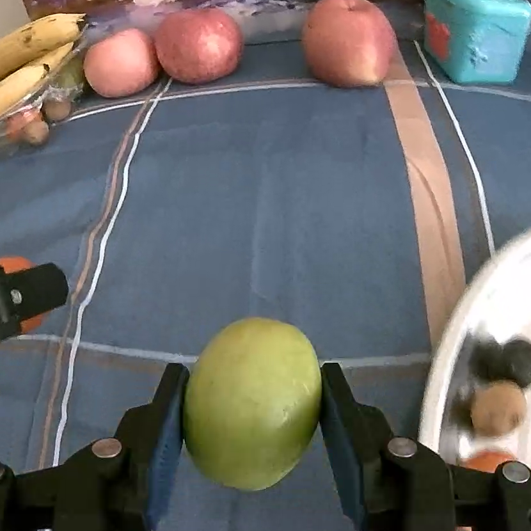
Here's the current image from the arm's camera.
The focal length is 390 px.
How wide does the green apple measure? No need to be exact. -> About 38 mm
What's the spatial distance between the green apple located at (x=253, y=404) and the teal tin located at (x=475, y=26)? No need to be exact. -> About 309 mm
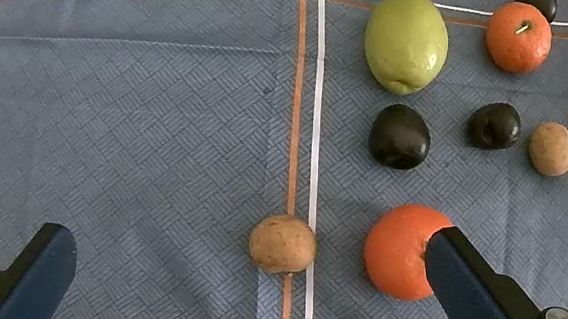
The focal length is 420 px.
How wide does the brown fruit measure? No need to be exact. -> About 27 mm
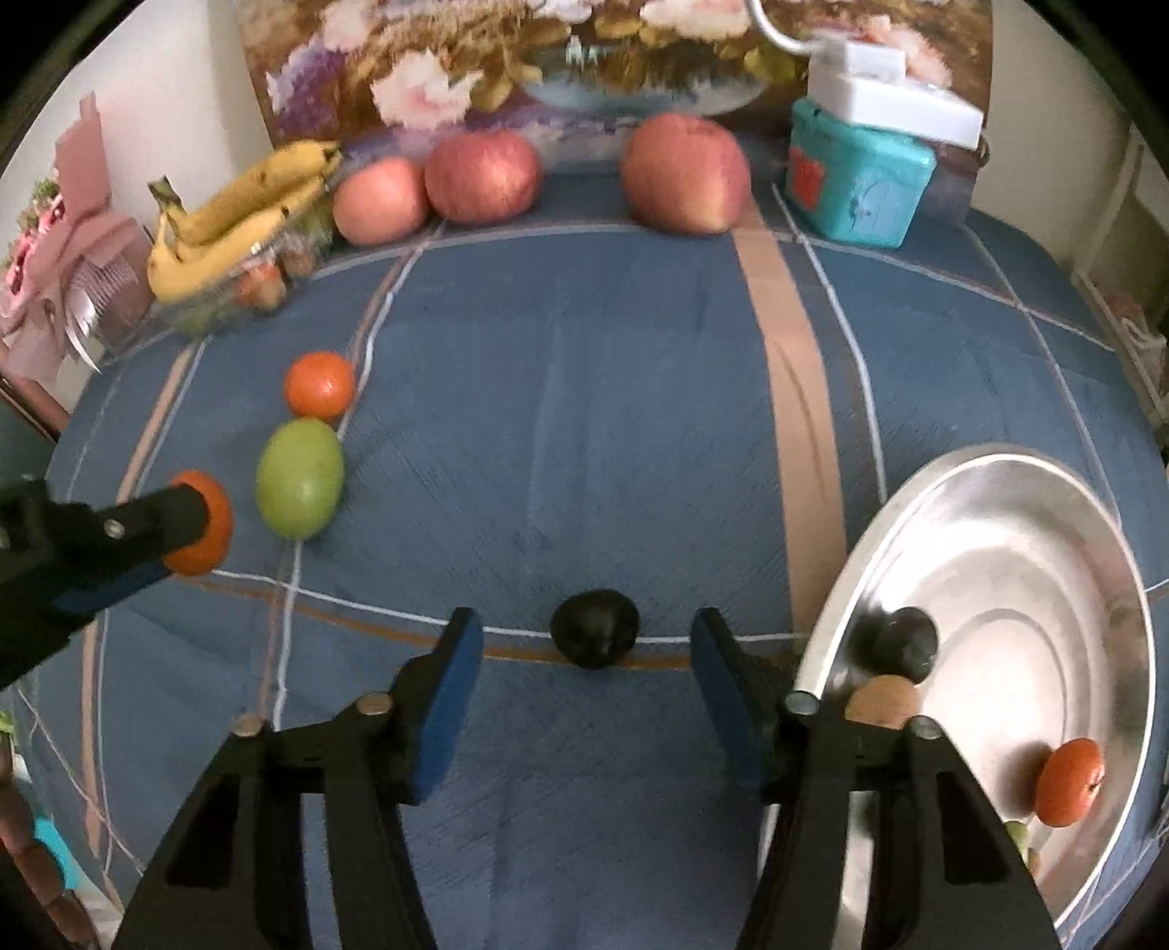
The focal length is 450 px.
How wide does the dark plum measure? No need to be exact. -> About 27 mm
